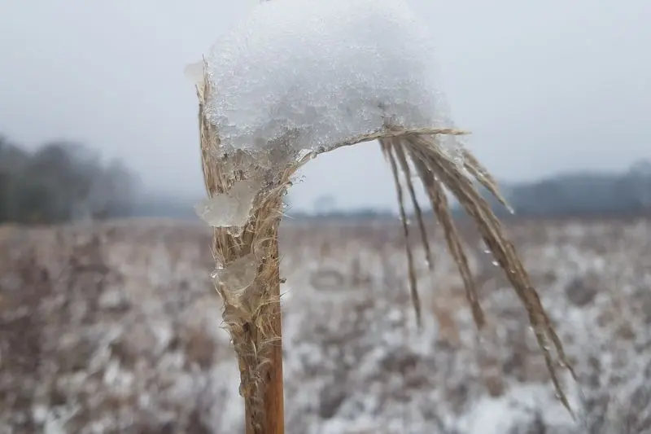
The plant stem at pixel 274,362 — depth? Use a full sentence. Relative to the camera, the plant stem at pixel 274,362 sits at a depth of 13.5 centimetres.
please estimate depth for the clump of snow at pixel 229,205
Use a full sentence. The z-distance from the camera to the clump of snow at pixel 229,205 is 11.9 centimetres.
From the camera, how far is the bent stem at pixel 255,287? Use a full sentence. Looking through the camera, the bent stem at pixel 255,287 is about 12.9 centimetres away.
Pixel 290,82 — depth? Tell me briefly. Pixel 290,82 appears at a camera distance of 12.2 centimetres.
Between the clump of snow at pixel 229,205 and the bent stem at pixel 255,287, what's the distance? Use a full sentence. Measured point to point, the clump of snow at pixel 229,205 and the bent stem at pixel 255,287 are 1.8 centimetres apart.
What distance separates pixel 332,34 from the camera? Tell me briefly. Pixel 332,34 appears at a camera distance of 12.5 centimetres.
Tell me how far into the scene pixel 241,75 sits, measured from the camera. Tell me briefly. The distance between the lens and pixel 241,75 is 12.4 centimetres.
